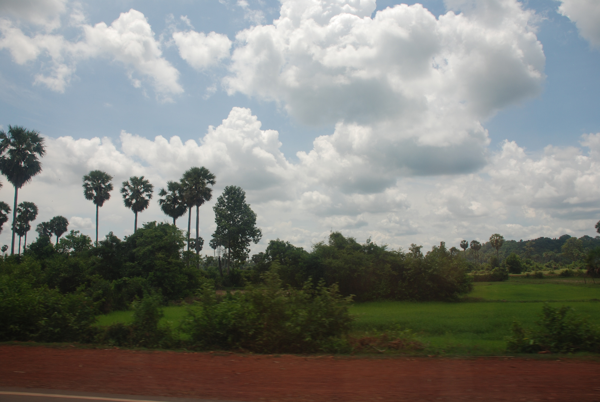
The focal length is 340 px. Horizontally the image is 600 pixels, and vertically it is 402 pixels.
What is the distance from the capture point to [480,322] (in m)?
18.5

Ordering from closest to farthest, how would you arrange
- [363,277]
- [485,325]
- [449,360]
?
[449,360]
[485,325]
[363,277]

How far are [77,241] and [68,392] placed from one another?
3659 cm

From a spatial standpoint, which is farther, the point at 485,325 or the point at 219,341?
the point at 485,325

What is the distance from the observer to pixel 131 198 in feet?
159

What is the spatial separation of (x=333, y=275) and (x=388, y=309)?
766 centimetres

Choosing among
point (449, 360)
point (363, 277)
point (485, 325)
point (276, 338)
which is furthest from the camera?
point (363, 277)

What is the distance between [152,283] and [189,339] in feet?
78.9

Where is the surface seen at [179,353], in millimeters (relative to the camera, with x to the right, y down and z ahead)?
(-3645, 4604, 10227)

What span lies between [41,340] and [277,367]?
929 cm

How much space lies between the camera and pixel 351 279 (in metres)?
33.7

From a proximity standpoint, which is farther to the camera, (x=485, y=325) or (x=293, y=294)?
(x=485, y=325)

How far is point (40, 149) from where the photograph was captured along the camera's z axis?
32.9 meters

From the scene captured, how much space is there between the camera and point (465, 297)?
33438 millimetres

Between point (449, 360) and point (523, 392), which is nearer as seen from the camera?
point (523, 392)

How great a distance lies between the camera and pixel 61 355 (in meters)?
9.65

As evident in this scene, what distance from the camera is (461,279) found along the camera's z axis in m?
33.2

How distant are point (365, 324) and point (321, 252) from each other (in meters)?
17.7

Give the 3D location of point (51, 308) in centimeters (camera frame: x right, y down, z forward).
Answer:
(-926, 400, 1262)

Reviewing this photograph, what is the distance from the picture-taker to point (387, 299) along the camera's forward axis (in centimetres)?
3334

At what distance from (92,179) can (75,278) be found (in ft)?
70.4

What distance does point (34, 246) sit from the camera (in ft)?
130

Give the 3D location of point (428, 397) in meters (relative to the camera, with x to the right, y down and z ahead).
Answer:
(2.28, 3.48, 6.00)
